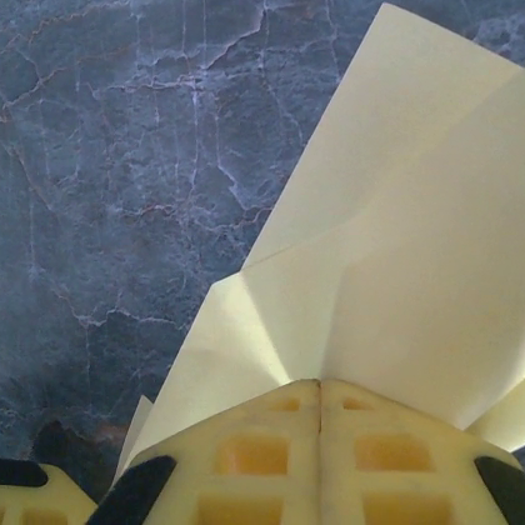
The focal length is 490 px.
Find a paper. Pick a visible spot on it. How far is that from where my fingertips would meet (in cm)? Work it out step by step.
Where the fingertips would meet: at (325, 404), depth ≈ 9.3 cm
Paper: at (473, 263), depth ≈ 7.8 cm
Forward = object depth − fingertip depth = 7.8 − 9.3 = -1.5 cm
Right of the fingertips ≈ 2.3 cm
Down from the fingertips ≈ -2.8 cm
Total distance = √(forward² + right² + down²) = √((-1.5)² + 2.3² + (-2.8)²) = 3.9 cm
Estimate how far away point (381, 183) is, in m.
0.09
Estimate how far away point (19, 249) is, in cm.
14.4
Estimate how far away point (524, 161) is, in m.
0.07
